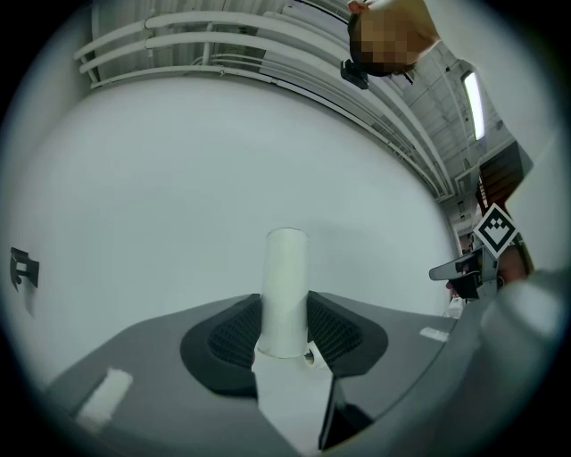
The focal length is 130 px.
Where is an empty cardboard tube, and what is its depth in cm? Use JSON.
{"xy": [286, 290], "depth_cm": 10.5}
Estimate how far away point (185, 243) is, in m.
0.284
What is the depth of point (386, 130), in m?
1.176
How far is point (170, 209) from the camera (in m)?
0.293
